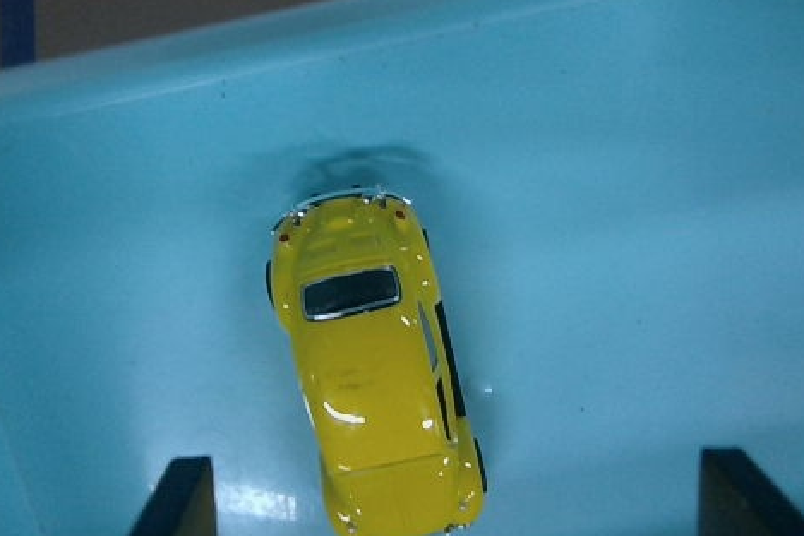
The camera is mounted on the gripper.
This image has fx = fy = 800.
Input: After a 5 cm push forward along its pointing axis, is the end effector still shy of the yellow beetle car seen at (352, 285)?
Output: no
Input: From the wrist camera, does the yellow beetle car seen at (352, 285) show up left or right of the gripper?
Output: left
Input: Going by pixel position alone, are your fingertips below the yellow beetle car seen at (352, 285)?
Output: yes
